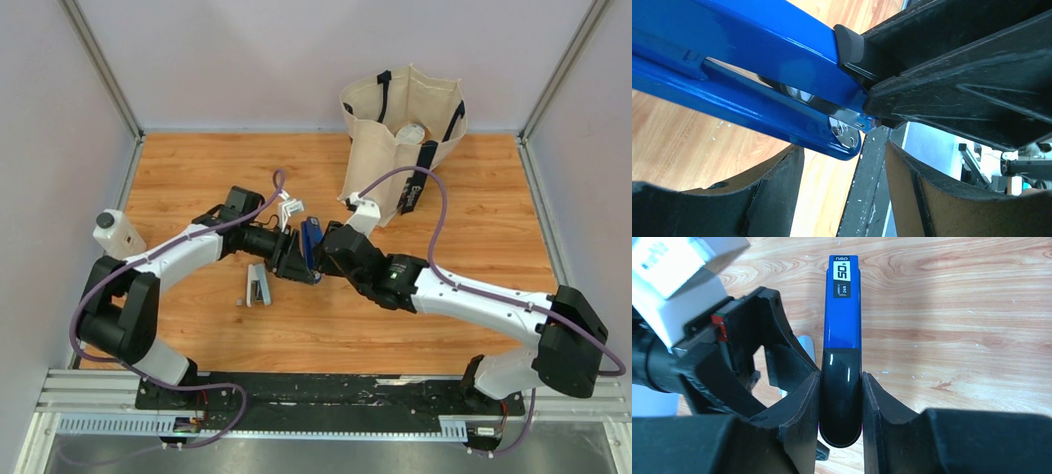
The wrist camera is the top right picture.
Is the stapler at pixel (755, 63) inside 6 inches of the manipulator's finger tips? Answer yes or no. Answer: Yes.
